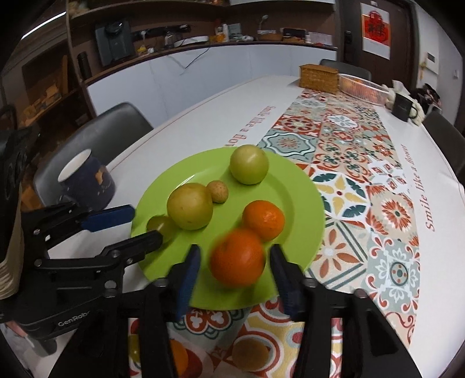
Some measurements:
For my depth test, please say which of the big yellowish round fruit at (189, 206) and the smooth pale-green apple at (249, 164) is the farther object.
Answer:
The smooth pale-green apple
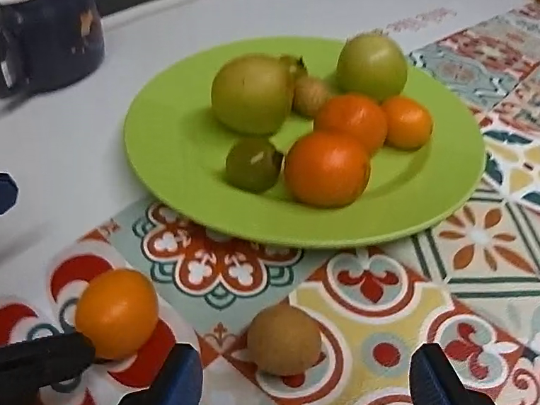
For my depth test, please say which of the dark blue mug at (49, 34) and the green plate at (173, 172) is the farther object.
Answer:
The dark blue mug
